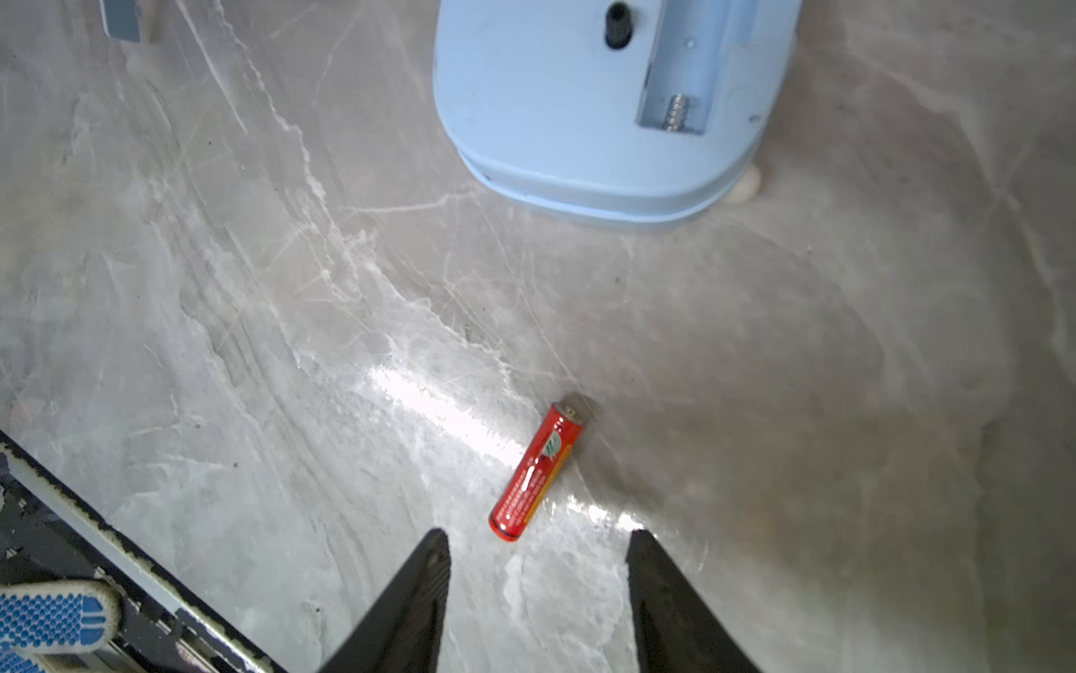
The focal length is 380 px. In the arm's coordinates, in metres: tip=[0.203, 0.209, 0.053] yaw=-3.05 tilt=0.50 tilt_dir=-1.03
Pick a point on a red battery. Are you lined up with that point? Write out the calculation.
Red battery: at (562, 426)
Where the gripper would land: (566, 480)
Error right in the image ≈ 0.000 m
Error up in the image ≈ 0.021 m
Image right, in the arm's axes = (cos(yaw), sin(yaw)) = (cos(-3.05), sin(-3.05)) = (-0.996, -0.091)
Image up, in the arm's axes = (-sin(yaw), cos(yaw)) = (0.091, -0.996)
Move = error right × image right + error up × image up = 0.000 × (-0.996, -0.091) + 0.021 × (0.091, -0.996) = (0.002, -0.021) m
Target = tip + move = (0.203, 0.209) + (0.002, -0.021) = (0.205, 0.188) m
Distance to move = √(0.002² + (-0.021)²) = 0.021 m
Lined up (within 0.02 m)? 0.021 ≥ 0.02, so no
